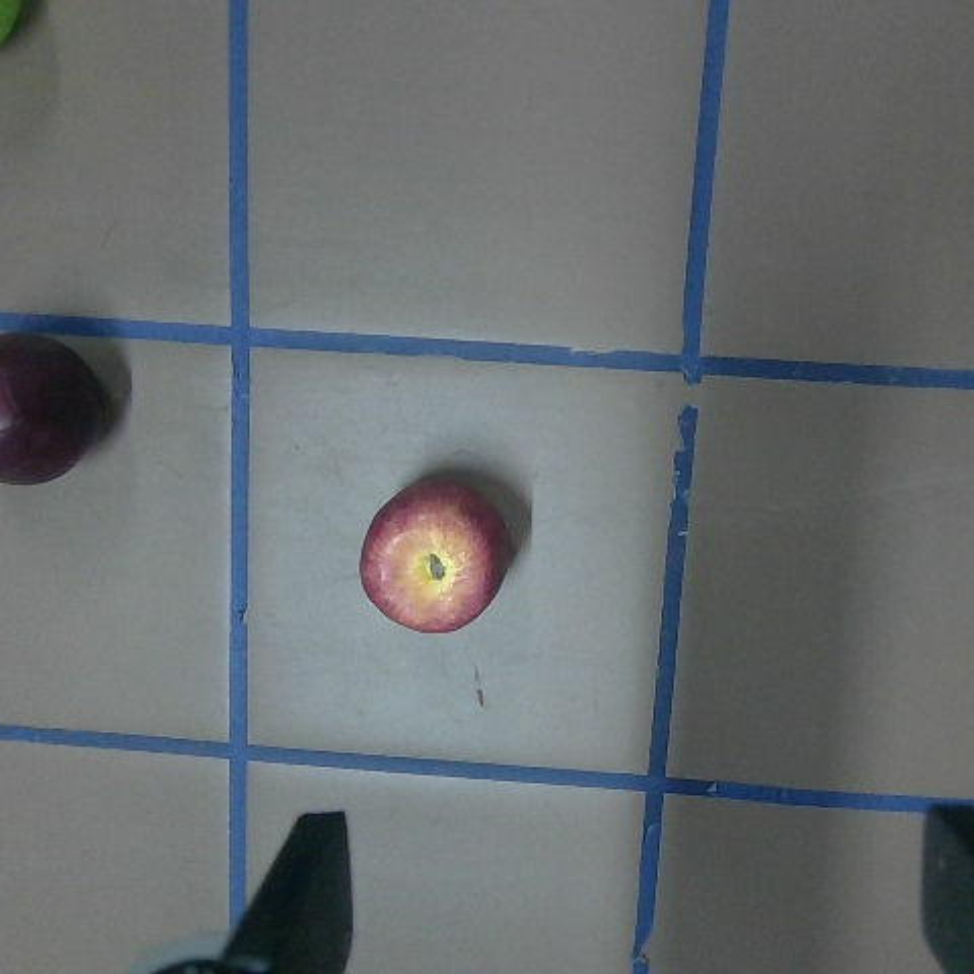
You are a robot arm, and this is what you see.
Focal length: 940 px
What is the vertical displacement of the dark purple apple at (9, 406) from the gripper axis in the tool frame?
Options: down: 0.064 m | up: 0.064 m
up: 0.064 m
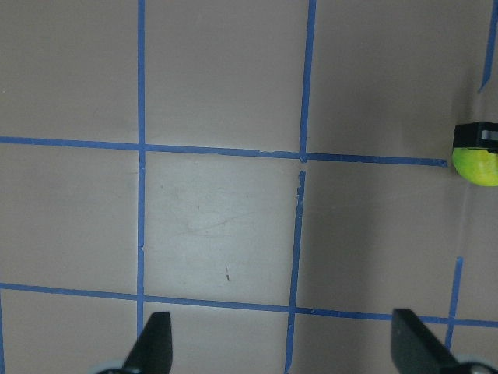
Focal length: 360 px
What is the vertical displacement of the bright lime-green round apple from the gripper axis in the tool frame?
Options: up: 0.052 m | down: 0.052 m
up: 0.052 m
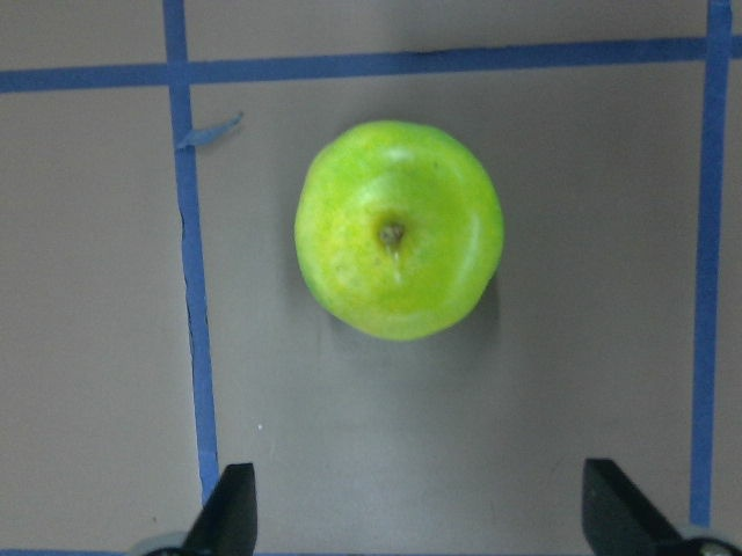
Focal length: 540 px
What is the vertical displacement of the lime green apple from the gripper axis in the tool frame?
Options: down: 0.072 m | up: 0.072 m
up: 0.072 m
